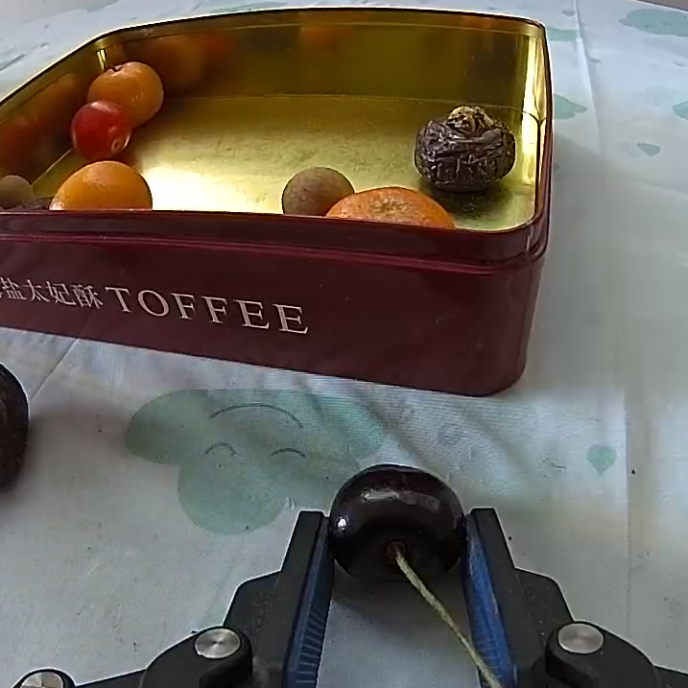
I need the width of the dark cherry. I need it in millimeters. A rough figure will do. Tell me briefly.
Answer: 27 millimeters or so.
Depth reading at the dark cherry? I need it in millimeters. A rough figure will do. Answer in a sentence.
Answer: It's roughly 111 millimeters from the lens.
